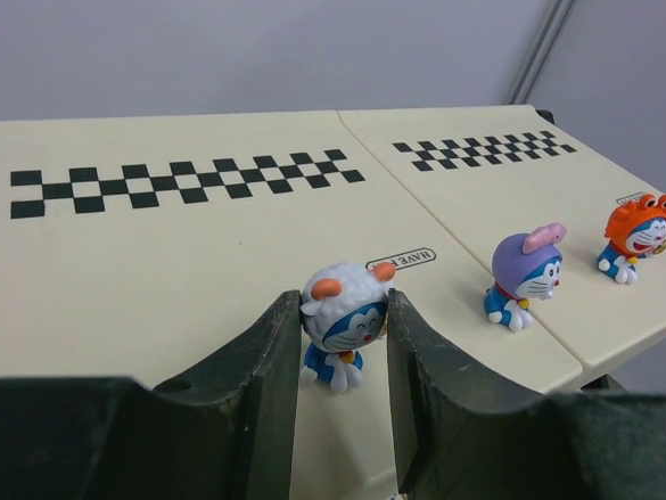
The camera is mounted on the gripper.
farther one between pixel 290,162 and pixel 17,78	pixel 17,78
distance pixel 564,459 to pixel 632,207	24.4 cm
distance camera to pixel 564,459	3.1 cm
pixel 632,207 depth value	22.8 cm
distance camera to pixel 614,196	33.6 cm
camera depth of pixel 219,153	26.8 cm
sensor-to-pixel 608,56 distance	70.7 cm
